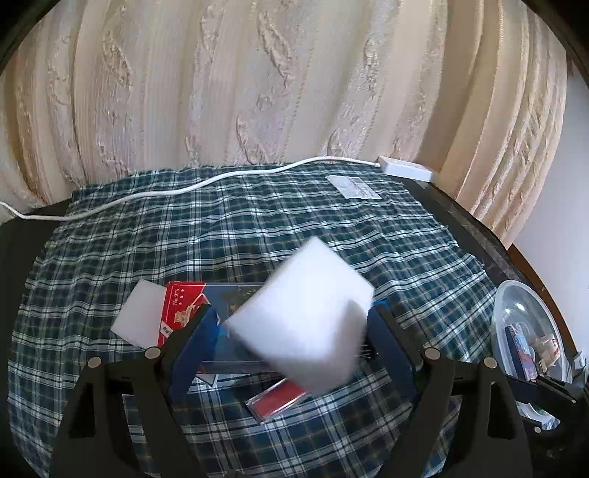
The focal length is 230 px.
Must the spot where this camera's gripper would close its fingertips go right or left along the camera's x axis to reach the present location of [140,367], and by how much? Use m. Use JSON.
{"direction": "left", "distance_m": 0.052}

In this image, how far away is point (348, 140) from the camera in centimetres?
40.6

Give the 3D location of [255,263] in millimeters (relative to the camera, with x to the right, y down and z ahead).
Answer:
(-35, 18, 224)

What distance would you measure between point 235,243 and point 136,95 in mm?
275

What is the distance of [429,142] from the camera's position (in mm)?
458

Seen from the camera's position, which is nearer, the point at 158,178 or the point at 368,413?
the point at 368,413

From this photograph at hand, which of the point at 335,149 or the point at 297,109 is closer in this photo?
the point at 297,109

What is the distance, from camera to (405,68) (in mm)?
297

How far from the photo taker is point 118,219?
24.3cm

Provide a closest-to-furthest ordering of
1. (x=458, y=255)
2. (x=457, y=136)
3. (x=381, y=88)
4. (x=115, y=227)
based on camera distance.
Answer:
(x=115, y=227) → (x=458, y=255) → (x=381, y=88) → (x=457, y=136)

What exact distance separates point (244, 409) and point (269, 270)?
5.18 inches

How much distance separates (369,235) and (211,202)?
21.5cm

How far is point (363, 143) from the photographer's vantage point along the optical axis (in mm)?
424

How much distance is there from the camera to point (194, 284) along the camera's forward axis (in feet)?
0.451

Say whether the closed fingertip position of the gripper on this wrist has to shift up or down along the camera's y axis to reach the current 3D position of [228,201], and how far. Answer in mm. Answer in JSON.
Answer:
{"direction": "up", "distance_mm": 95}

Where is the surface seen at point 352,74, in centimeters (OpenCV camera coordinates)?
(10.4, -28.8, 28.7)

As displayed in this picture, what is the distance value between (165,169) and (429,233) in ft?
1.506

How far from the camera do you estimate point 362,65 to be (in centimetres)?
27.3

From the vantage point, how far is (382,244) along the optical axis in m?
0.262

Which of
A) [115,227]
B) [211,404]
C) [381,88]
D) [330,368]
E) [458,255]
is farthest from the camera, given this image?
[381,88]

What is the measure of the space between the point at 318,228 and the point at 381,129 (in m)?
0.306

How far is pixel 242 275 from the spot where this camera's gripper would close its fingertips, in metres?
0.092

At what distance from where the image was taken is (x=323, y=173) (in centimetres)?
40.6

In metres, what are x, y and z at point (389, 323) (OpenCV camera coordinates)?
(0.043, 0.034, 0.088)

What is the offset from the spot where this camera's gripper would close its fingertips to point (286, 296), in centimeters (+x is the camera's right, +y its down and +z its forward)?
(-0.2, -0.9, -2.0)
